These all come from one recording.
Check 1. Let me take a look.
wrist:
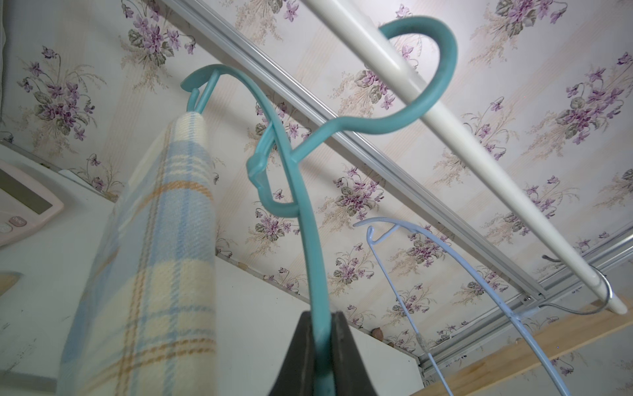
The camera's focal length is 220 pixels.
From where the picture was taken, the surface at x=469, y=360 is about 66 centimeters away.
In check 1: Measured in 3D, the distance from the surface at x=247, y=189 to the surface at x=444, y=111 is 42 centimeters.
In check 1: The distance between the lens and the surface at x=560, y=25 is 35 centimeters.
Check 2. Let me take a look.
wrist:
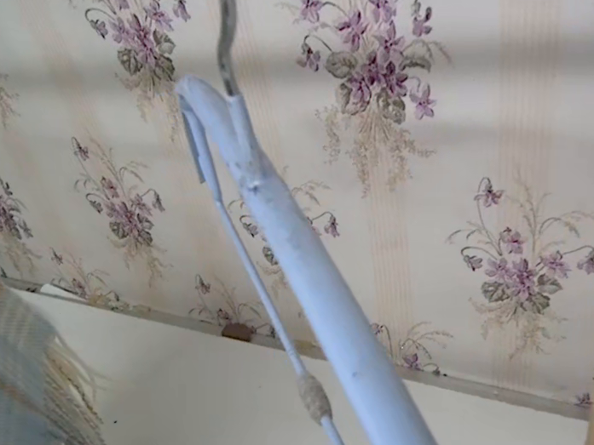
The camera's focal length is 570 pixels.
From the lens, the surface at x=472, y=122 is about 43 centimeters away.
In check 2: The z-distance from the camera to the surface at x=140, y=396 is 62 centimeters.
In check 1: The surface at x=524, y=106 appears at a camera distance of 41 centimeters.
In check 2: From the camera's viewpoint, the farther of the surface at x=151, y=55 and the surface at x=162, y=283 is the surface at x=162, y=283.
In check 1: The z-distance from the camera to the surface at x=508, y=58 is 38 centimeters.
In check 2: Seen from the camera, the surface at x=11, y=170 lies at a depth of 74 centimeters.
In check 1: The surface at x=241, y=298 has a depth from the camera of 47 centimeters.
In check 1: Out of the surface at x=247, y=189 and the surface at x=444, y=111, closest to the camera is the surface at x=444, y=111.
